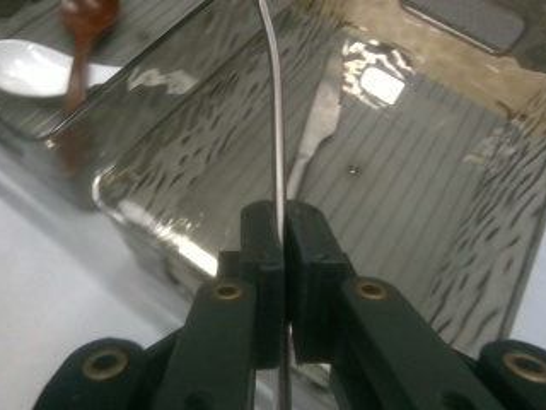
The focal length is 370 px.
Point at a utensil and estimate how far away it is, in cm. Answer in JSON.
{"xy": [325, 115], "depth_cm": 26.0}
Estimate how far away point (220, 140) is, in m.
0.222
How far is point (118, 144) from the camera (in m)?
0.194
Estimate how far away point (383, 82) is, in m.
0.278
